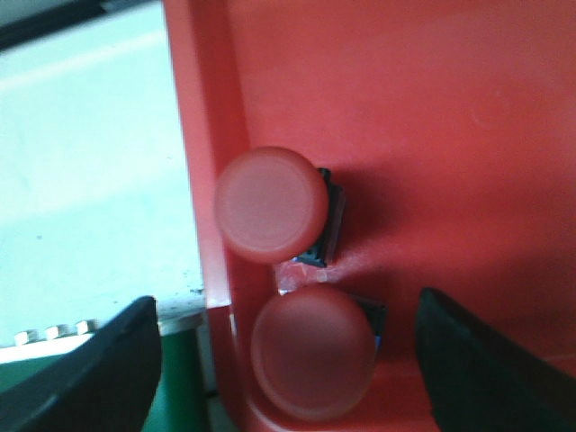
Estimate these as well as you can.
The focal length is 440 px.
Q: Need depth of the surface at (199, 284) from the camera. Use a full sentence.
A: The camera depth at the surface at (199, 284) is 0.229 meters.
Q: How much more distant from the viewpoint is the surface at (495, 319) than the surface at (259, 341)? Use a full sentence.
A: The distance from the camera to the surface at (495, 319) exceeds that to the surface at (259, 341) by 0.052 meters.
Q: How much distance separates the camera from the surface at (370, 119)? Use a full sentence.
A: The estimated depth of the surface at (370, 119) from the camera is 0.216 meters.
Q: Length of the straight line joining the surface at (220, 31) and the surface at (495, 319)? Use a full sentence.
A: A string stretched from the surface at (220, 31) to the surface at (495, 319) would measure 0.188 meters.
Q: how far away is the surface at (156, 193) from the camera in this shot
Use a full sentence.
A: The camera is separated from the surface at (156, 193) by 0.242 meters.
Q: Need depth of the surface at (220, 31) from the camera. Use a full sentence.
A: The picture puts the surface at (220, 31) at a depth of 0.227 meters.
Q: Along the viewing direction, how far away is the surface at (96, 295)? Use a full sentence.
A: The surface at (96, 295) lies at roughly 0.242 meters from the camera.
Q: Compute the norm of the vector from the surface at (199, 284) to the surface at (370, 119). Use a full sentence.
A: The distance from the surface at (199, 284) to the surface at (370, 119) is 0.120 meters.
